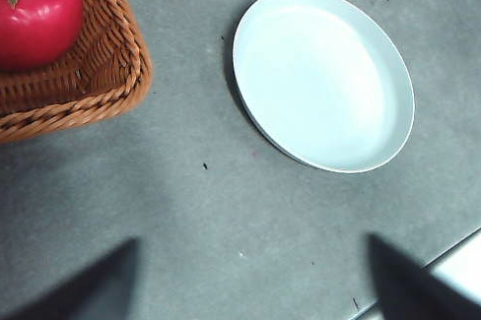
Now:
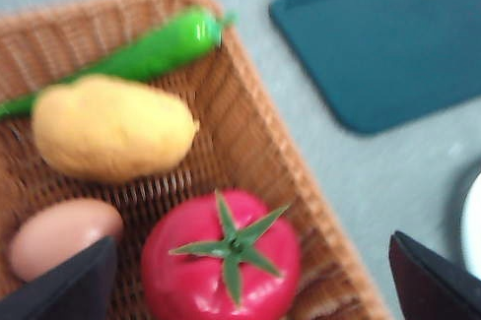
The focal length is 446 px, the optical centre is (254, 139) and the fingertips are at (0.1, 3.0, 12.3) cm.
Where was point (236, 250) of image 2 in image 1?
out of view
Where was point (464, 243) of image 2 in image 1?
[234, 50]
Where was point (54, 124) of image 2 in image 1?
out of view
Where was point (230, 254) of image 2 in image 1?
out of view
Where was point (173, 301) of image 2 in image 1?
out of view
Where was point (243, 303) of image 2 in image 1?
[22, 14]
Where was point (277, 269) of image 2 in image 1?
out of view
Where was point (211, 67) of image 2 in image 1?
out of view
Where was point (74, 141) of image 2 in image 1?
out of view
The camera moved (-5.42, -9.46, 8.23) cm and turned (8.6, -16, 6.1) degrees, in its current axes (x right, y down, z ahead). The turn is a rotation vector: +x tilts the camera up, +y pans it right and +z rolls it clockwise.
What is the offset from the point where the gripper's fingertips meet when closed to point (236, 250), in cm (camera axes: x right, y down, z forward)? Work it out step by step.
In image 1: out of view, so can't triangulate
Estimated depth ≈ 21.3 cm
Right of the camera = (x - centre x) * depth / focal length = (236 - 254) * 21.3 / 446 = -0.9 cm
Down from the camera = (y - centre y) * depth / focal length = (250 - 139) * 21.3 / 446 = 5.3 cm
Offset = (right, down, depth) - fingertips = (-0.9, 5.3, 21.3) - (0.1, 3.0, 12.3) = (-1.0, 2.3, 9.0) cm
If I closed now, would that point be between the fingertips? no
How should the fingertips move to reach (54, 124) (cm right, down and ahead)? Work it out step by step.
In image 1: out of view, so can't triangulate
Estimated depth ≈ 25.6 cm
Right of the camera = (x - centre x) * depth / focal length = (54 - 254) * 25.6 / 446 = -11.5 cm
Down from the camera = (y - centre y) * depth / focal length = (124 - 139) * 25.6 / 446 = -0.9 cm
Offset = (right, down, depth) - fingertips = (-11.5, -0.9, 25.6) - (0.1, 3.0, 12.3) = (-11.6, -3.9, 13.3) cm
If I closed now, would that point be between the fingertips? no
